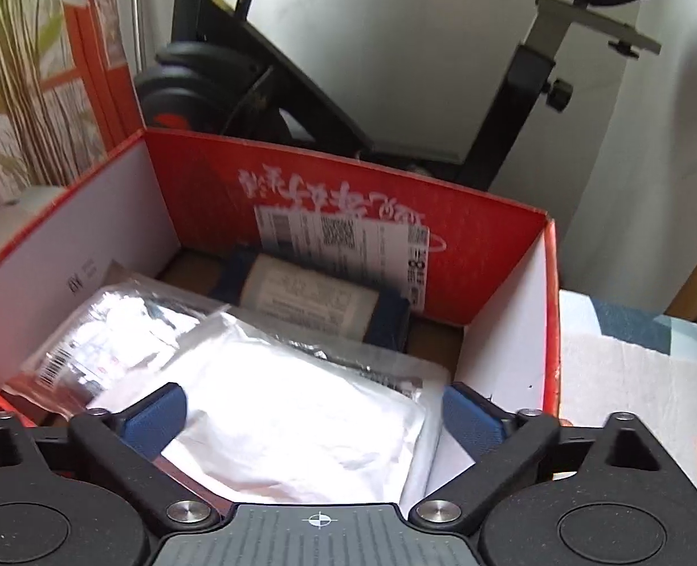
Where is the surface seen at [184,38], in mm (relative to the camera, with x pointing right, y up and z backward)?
(-297, 460, -657)

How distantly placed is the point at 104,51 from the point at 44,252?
0.494 metres

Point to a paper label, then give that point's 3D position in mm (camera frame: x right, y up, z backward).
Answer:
(317,299), at (-21, -11, -286)

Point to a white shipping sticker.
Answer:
(340,239)

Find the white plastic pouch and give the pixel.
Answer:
[294, 418]

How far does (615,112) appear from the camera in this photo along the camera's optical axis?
746mm

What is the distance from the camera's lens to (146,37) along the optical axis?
0.898 metres

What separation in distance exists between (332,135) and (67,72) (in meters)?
0.463

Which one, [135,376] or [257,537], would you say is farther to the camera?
[135,376]

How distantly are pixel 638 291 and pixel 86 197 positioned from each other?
0.711 m

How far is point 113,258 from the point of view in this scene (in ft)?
0.939

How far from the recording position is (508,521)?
2.09 inches

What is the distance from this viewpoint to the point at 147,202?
0.314 metres

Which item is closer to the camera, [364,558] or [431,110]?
[364,558]

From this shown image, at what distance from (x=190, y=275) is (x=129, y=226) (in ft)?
0.236

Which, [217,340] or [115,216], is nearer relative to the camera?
[217,340]

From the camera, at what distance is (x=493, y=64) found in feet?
2.599

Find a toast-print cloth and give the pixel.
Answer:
(676, 401)

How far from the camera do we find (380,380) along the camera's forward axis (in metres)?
0.262

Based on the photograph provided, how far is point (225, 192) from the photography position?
12.00 inches

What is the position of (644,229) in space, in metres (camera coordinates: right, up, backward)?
(0.484, 0.087, -0.565)
